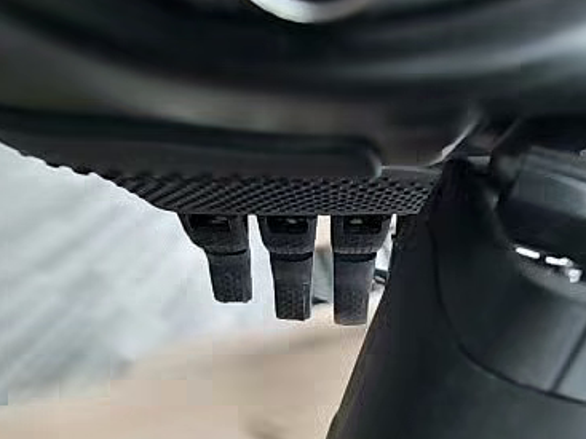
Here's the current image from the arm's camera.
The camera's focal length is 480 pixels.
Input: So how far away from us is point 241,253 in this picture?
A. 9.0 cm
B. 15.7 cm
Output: B
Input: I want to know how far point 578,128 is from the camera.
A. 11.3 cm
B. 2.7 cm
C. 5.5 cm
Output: C
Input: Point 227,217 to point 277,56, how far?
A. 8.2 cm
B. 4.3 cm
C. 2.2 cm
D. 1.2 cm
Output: A
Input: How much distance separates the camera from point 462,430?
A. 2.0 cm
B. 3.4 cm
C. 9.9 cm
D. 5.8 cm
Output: D
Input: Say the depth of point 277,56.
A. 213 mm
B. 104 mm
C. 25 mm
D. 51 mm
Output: D
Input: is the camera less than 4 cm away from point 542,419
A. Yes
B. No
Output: B
